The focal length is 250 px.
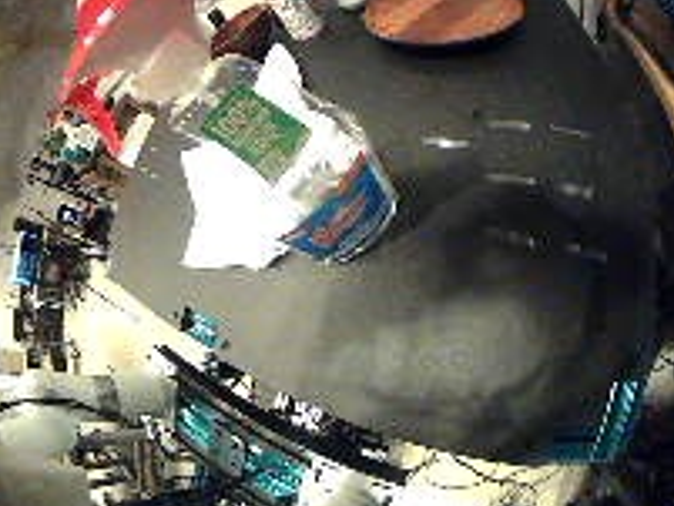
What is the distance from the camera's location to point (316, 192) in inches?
6.00

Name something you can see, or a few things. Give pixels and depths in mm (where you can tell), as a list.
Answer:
- spray bottle (286, 162): 128 mm
- round wooden plate (444, 11)
- dark table (531, 112): 217 mm
- pale grey cloth (464, 330): 207 mm

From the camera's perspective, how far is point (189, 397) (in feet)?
1.384

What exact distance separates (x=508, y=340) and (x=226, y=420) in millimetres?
456

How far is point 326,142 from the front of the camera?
133 mm

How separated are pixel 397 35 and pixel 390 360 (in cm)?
42.7

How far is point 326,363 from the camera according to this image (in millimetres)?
253

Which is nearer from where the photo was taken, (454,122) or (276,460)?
(454,122)

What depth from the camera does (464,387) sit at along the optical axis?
0.194 metres

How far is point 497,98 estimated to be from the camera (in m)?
0.237

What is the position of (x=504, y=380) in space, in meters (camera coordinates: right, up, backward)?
(0.148, -0.114, -0.180)

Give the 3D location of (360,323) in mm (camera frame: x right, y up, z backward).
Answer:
(24, -72, -249)

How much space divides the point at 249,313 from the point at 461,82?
1.337ft

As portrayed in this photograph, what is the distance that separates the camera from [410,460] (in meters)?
0.831

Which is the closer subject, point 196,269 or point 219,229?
point 219,229

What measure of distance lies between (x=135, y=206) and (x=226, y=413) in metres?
0.553

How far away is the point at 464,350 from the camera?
0.202 meters

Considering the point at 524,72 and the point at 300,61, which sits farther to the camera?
the point at 300,61
